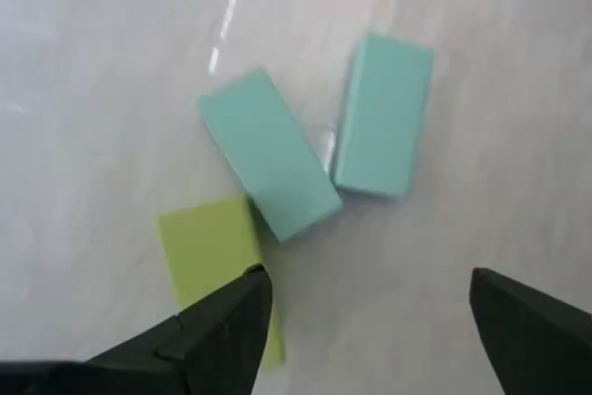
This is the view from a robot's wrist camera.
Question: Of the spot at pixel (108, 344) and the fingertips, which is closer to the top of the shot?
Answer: The fingertips.

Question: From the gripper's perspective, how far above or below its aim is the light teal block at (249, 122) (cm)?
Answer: up 4.0

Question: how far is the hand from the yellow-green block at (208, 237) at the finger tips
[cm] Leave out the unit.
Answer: 5.7

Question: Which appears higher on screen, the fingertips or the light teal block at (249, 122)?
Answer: The light teal block at (249, 122).

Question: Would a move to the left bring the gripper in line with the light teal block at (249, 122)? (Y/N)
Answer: Y.

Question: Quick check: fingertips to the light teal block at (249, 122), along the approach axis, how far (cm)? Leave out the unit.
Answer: 4.6

